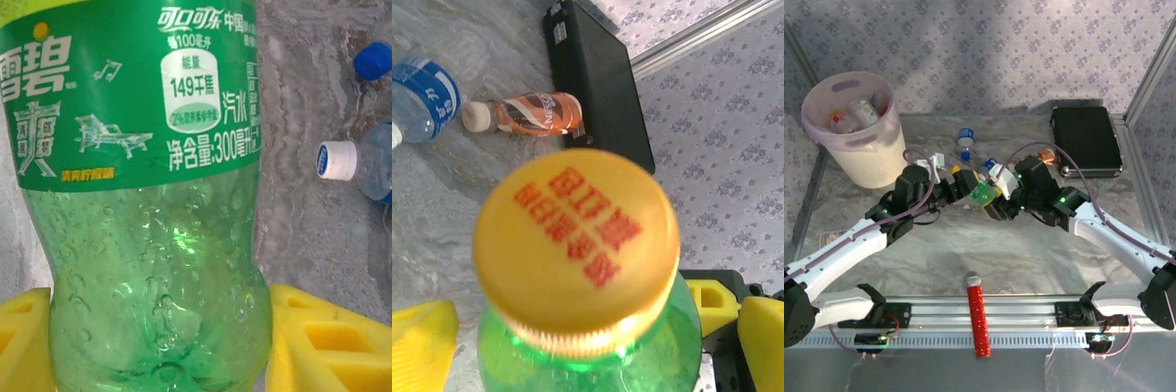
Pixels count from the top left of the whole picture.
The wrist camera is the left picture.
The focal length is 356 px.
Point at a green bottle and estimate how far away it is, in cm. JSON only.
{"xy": [142, 183], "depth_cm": 6.1}
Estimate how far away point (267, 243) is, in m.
0.29
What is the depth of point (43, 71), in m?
0.06
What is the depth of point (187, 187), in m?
0.06
